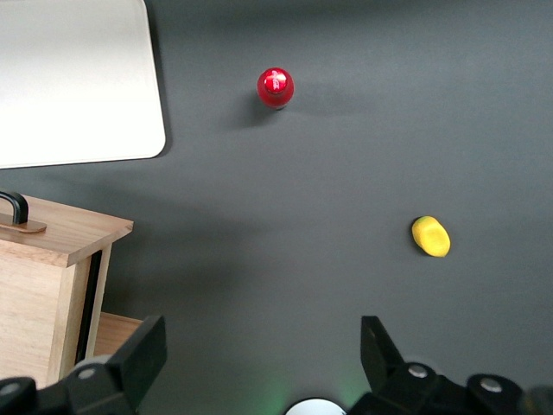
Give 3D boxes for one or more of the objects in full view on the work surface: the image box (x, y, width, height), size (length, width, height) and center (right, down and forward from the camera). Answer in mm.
red ball: [257, 67, 38, 43]; [47, 40, 190]; [-2, -164, 479] mm
yellow lemon: [412, 216, 38, 41]; [74, 51, 42]; [282, 53, 609] mm

